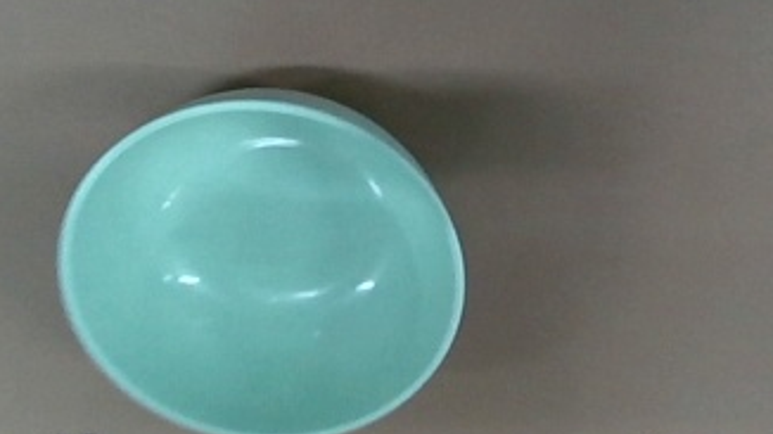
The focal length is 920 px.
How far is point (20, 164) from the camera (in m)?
0.347
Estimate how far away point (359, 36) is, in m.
0.325
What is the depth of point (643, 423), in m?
0.396
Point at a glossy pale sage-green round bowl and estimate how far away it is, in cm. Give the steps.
Pixel: (259, 257)
Opposite edges: (181, 110), (342, 433)
Apparent size = sqrt((342 - 181)^2 + (433 - 110)^2) = 361 px
Physical size ≈ 12.9 cm
Depth = focal length * physical size / apparent size = 920 * 12.9 / 361 = 32.9 cm
